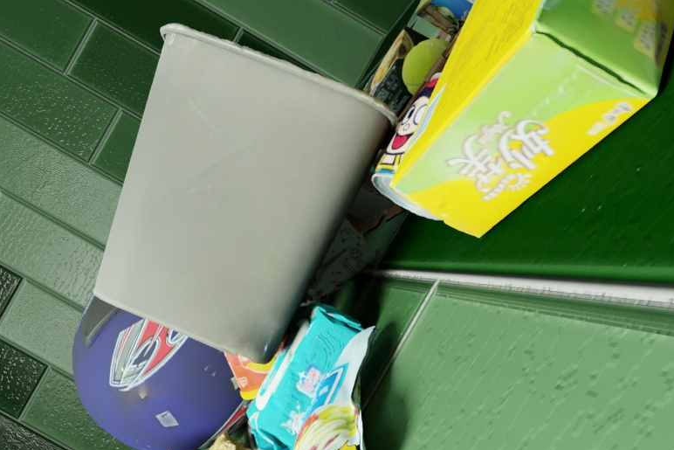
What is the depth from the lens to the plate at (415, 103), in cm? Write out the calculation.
Edges: (435, 38), (383, 173)
Real size across the line of sight ≈ 19.1 cm
Apparent size = √((435 - 383)² + (173 - 38)²) = 145 px
Focal length ≈ 800 px
Depth = focal length · real size / apparent size = 800 · 19.1 / 145 = 105.4 cm
